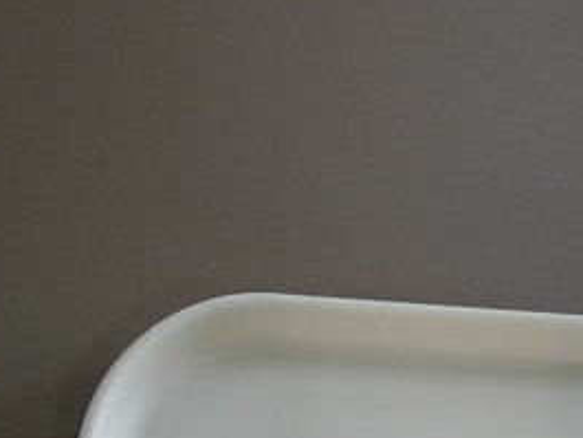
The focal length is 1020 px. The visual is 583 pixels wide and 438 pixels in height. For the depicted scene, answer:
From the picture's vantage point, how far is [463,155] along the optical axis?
0.266 m

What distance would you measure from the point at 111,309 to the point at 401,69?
0.328ft

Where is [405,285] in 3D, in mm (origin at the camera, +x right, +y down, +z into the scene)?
(28, 16, 248)

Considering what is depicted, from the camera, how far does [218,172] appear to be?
0.254m

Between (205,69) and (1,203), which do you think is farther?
(205,69)

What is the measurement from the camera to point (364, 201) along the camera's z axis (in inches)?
10.10

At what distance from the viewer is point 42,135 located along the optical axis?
252mm

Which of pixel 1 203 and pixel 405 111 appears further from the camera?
pixel 405 111

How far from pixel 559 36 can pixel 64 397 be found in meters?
0.165

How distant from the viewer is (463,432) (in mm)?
230

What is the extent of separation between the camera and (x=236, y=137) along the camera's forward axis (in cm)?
25.9

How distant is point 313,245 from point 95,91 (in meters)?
0.065

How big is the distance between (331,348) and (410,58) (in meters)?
0.087

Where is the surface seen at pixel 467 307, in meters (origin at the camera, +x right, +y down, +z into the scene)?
(0.043, 0.021, 0.248)

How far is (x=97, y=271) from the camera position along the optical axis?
240mm

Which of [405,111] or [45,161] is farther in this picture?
[405,111]

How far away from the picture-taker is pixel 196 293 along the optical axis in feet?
0.787

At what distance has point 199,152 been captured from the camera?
0.839 ft

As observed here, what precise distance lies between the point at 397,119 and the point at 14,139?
3.71 inches

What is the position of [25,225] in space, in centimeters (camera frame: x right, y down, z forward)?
(-6.0, 0.2, 24.2)

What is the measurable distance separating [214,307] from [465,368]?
0.197ft
